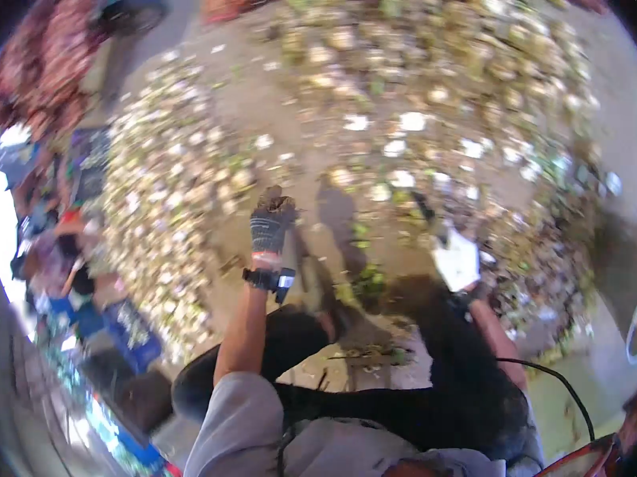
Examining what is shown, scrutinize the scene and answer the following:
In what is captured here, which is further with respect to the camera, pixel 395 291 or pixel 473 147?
pixel 395 291

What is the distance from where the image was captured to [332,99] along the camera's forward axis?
20.63 inches

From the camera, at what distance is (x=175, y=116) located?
692 mm

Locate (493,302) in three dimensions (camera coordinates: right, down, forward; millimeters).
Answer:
(419, 149, 461)

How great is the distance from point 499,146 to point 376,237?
1.242 feet

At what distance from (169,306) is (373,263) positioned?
3.272 ft

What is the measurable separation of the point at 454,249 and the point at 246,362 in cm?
41.4

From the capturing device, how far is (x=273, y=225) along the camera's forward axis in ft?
1.462

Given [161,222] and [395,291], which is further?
[161,222]

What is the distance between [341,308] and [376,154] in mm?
435

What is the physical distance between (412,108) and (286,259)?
492 mm

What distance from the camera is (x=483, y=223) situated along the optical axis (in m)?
0.474

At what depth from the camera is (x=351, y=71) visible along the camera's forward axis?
1.522 feet

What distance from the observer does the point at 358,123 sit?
1.715ft

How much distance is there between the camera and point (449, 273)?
0.382 metres

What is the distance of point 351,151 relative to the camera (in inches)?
21.90

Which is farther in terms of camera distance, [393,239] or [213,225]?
[213,225]

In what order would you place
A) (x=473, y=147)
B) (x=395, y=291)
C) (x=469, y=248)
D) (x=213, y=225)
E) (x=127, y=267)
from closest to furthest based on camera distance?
(x=469, y=248) → (x=473, y=147) → (x=395, y=291) → (x=213, y=225) → (x=127, y=267)

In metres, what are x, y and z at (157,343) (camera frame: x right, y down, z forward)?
(-1.139, 0.730, 1.331)

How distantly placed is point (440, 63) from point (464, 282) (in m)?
0.453

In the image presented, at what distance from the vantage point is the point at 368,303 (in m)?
0.647

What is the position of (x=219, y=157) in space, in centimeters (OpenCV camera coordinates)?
(-29.4, -24.1, 65.7)

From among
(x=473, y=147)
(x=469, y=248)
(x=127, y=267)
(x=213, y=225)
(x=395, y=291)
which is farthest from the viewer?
(x=127, y=267)
